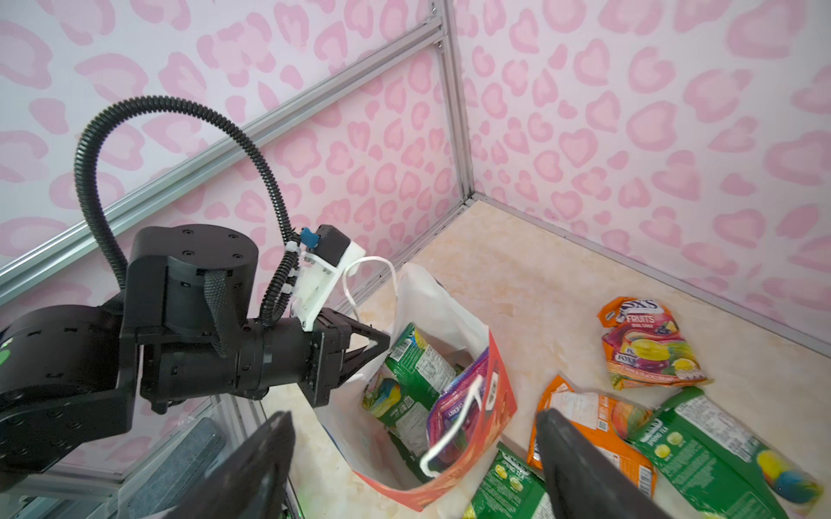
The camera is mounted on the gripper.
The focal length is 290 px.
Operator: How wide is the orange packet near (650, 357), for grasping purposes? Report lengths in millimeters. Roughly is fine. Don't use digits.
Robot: One hundred nineteen millimetres.
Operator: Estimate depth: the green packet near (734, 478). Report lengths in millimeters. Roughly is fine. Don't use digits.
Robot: Three hundred forty millimetres.
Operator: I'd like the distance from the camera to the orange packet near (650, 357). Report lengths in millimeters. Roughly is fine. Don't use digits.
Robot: Four hundred forty-one millimetres.
